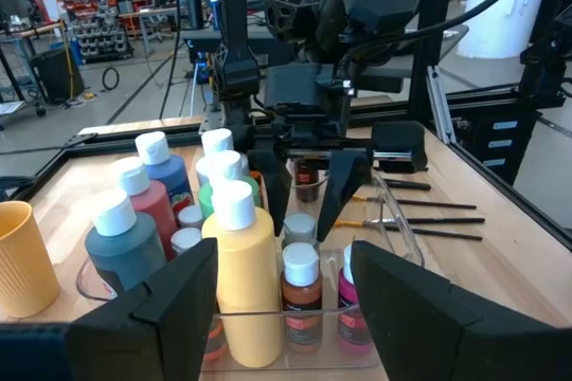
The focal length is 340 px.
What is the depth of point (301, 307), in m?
0.262
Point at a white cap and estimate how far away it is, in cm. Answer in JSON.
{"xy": [299, 254], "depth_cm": 25.7}
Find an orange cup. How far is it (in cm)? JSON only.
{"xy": [19, 284], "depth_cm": 34.2}
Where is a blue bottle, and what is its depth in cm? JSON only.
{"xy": [164, 164], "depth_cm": 31.7}
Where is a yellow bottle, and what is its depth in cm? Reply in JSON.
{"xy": [237, 225], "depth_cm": 22.1}
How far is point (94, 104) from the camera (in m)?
3.956
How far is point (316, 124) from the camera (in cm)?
30.6
